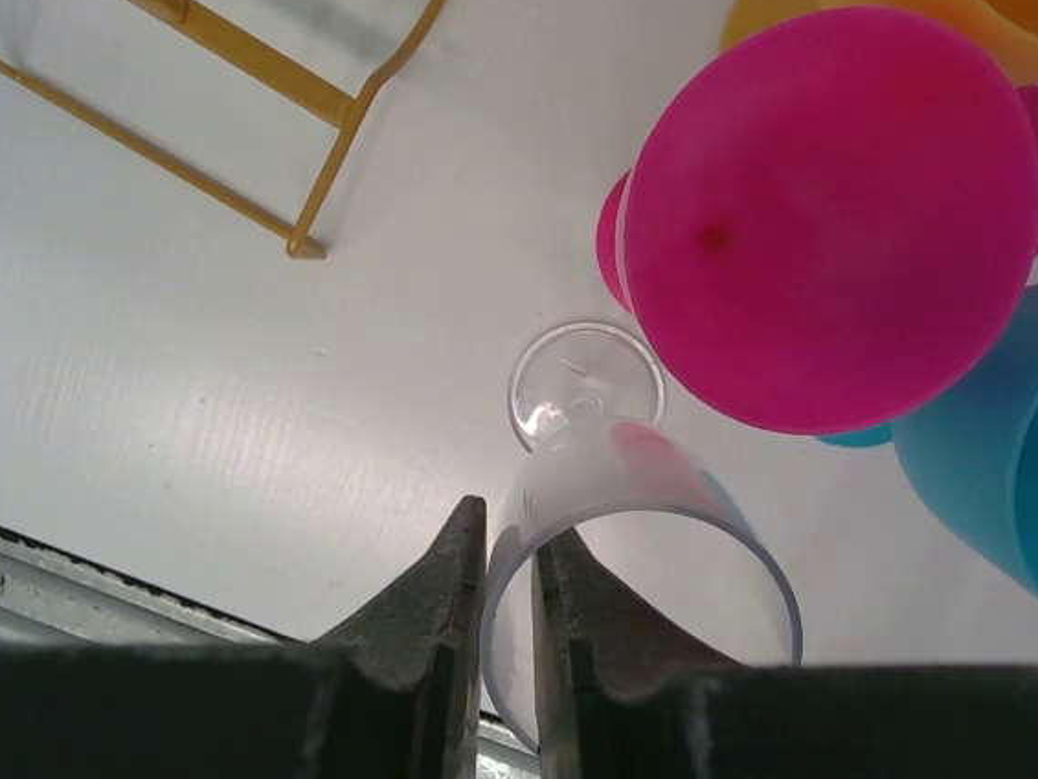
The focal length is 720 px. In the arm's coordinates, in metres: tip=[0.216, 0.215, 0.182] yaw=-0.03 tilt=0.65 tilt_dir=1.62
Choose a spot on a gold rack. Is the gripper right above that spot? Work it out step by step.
Gold rack: pixel (342, 109)
Spot straight below the gripper: (534, 371)
Offset right in the picture ≈ -0.067 m
Offset up in the picture ≈ 0.101 m
Picture right, in the arm's axes = (cos(yaw), sin(yaw)) = (cos(-0.03), sin(-0.03)) = (1.000, -0.030)
Picture up, in the arm's axes = (-sin(yaw), cos(yaw)) = (0.030, 1.000)
Move = offset right × picture right + offset up × picture up = -0.067 × (1.000, -0.030) + 0.101 × (0.030, 1.000) = (-0.064, 0.103) m
Target = tip + move = (0.216, 0.215) + (-0.064, 0.103) = (0.152, 0.318) m
Length of the move = √((-0.064)² + 0.103²) = 0.121 m
Lined up (within 0.02 m)? 0.121 ≥ 0.02, so no
